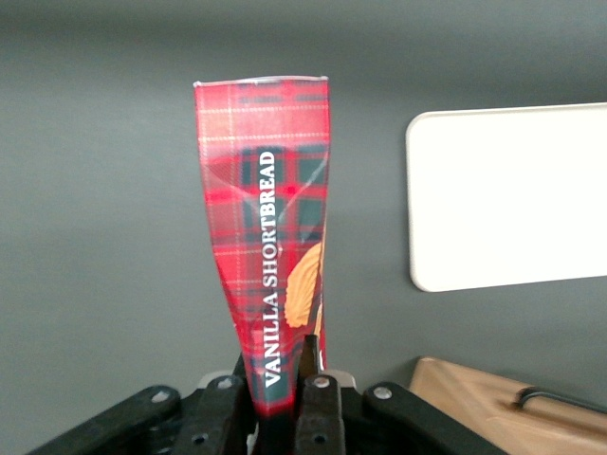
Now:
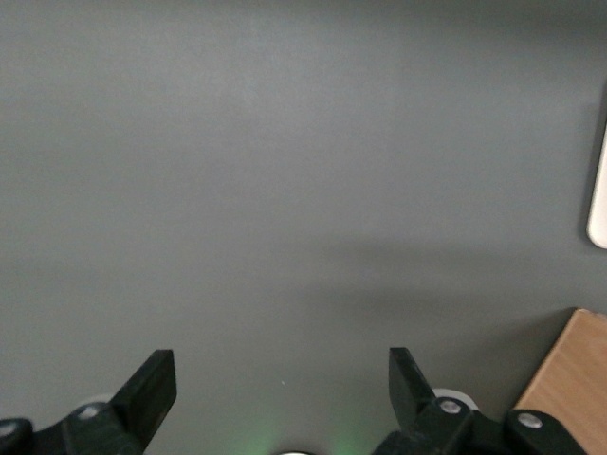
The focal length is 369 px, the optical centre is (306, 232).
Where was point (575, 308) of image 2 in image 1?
[418, 358]
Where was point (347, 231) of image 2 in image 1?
[165, 308]
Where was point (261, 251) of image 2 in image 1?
[71, 341]
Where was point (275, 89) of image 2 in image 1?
[63, 166]
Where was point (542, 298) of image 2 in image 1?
[380, 351]
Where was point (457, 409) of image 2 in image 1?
on the gripper
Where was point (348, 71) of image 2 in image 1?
[140, 142]
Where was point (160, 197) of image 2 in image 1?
out of view
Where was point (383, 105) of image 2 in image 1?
[183, 174]
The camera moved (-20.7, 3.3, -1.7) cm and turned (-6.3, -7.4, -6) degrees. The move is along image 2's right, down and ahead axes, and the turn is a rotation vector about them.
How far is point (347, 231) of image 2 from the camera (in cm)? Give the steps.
Match in image 1: (165, 308)
Lens distortion: small
Corrected for the turn = (165, 308) rotated by (6.3, 7.4, 6) degrees = (214, 252)
Disparity in x = 214 - 347 = -133 px
Pixels from centre = 214 - 306 = -92 px
Depth = (focal length * move right - pixels from centre * move ahead) / disparity = (369 * (-20.7) - (-92) * (-1.7)) / (-133) = (-7638.3 - 156.4) / (-133) = -7794.7 / (-133) = 58.6 cm
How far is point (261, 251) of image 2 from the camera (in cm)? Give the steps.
Match in image 1: (71, 341)
Lens distortion: small
Corrected for the turn = (71, 341) rotated by (6.3, 7.4, 6) degrees = (130, 272)
Disparity in x = 130 - 261 = -131 px
Pixels from centre = 130 - 306 = -176 px
Depth = (focal length * move right - pixels from centre * move ahead) / disparity = (369 * (-20.7) - (-176) * (-1.7)) / (-131) = (-7638.3 - 299.2) / (-131) = -7937.5 / (-131) = 60.6 cm
